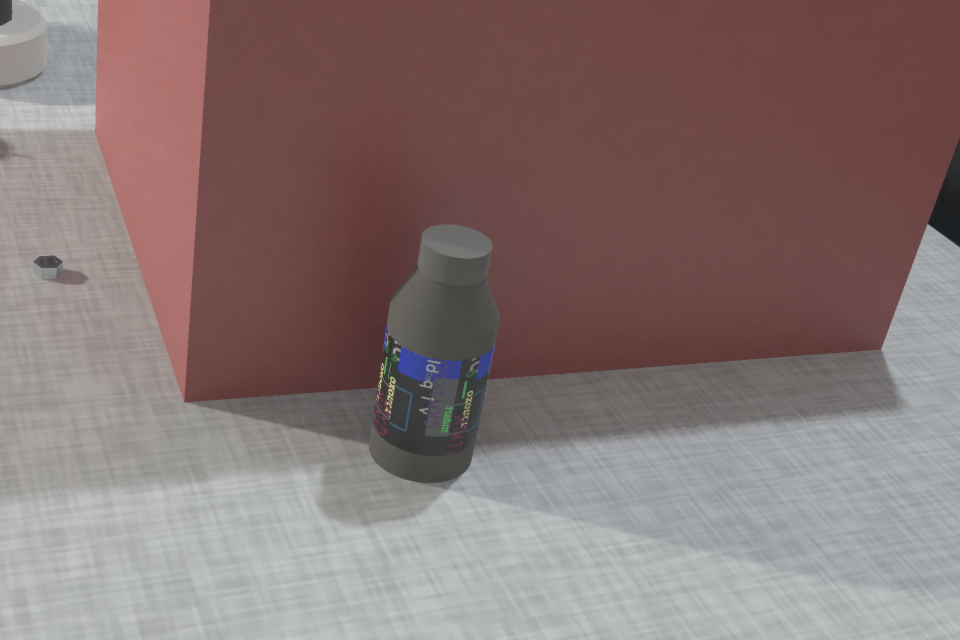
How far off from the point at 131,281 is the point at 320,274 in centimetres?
14.5

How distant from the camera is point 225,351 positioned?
0.613m

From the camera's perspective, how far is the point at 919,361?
0.771 metres

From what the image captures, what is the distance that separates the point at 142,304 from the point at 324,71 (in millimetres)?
193

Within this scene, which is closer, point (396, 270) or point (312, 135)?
point (312, 135)

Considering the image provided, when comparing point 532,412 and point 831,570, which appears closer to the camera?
point 831,570

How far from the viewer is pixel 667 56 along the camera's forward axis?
2.020 ft

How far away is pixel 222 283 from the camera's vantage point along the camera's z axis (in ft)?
1.947

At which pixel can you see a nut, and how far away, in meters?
(48, 267), 0.689 meters

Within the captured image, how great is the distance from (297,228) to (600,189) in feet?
0.486

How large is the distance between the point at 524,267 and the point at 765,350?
0.554 ft

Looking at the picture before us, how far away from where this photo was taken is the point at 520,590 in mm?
546

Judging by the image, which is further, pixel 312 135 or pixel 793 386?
pixel 793 386

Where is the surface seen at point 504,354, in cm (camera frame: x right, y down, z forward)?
(1.2, 1.7, 67.4)

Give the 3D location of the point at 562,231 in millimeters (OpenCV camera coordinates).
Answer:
(40, -43, 647)

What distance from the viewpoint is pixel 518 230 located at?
0.637 meters

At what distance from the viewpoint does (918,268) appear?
88.1 cm

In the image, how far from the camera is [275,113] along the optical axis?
0.560 metres
